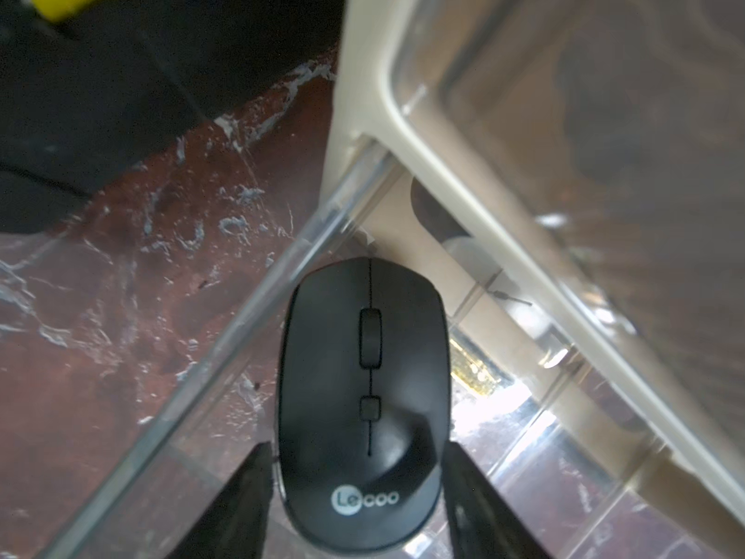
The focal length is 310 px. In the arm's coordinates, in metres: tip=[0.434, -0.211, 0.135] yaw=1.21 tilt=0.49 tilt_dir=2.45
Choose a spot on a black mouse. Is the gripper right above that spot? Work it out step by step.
Black mouse: pixel (364, 378)
Going straight down, the gripper lands at: (356, 455)
Error right in the image: about 0.003 m
Error up in the image: about 0.021 m
Image right, in the arm's axes = (cos(yaw), sin(yaw)) = (cos(1.21), sin(1.21)) = (0.353, 0.936)
Image up, in the arm's axes = (-sin(yaw), cos(yaw)) = (-0.936, 0.353)
Move = error right * image right + error up * image up = 0.003 * (0.353, 0.936) + 0.021 * (-0.936, 0.353) = (-0.019, 0.010) m
Target = tip + move = (0.434, -0.211) + (-0.019, 0.010) = (0.415, -0.201) m
Distance to move = sqrt((-0.019)^2 + 0.010^2) = 0.021 m
Lined up (within 0.02 m)? 0.021 >= 0.02, so no
